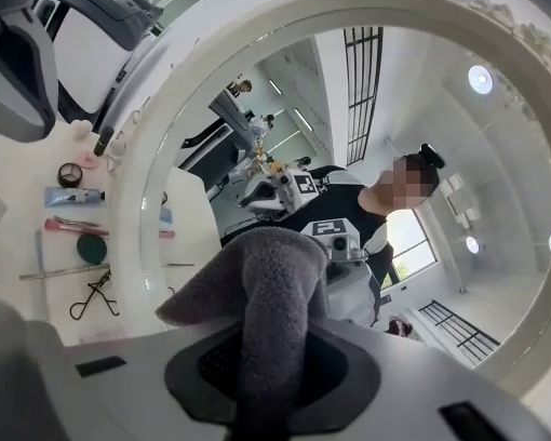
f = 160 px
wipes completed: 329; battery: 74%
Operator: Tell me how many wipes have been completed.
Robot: 329 wipes have been completed.
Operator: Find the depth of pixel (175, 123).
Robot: about 203 millimetres
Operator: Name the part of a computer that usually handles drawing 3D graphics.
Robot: The graphics card (GPU)
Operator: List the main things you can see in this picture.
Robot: I can see a round mirror, a grey cloth, a blue tube, brushes, an eyelash curler, a round dark green item and a person in the reflection.
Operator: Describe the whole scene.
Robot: A grey cloth is held up in front of a round, white-framed mirror, with makeup tools lying on a white surface to the left. The mirror reflects a person in dark clothing with a blurred face, along with white robotic-looking equipment, in a bright room with ceiling lights and a window.
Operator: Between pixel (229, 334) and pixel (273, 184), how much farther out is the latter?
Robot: about 296 millimetres
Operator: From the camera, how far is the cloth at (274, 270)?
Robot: about 85 millimetres
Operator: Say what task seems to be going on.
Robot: Wiping a mirror with a cloth
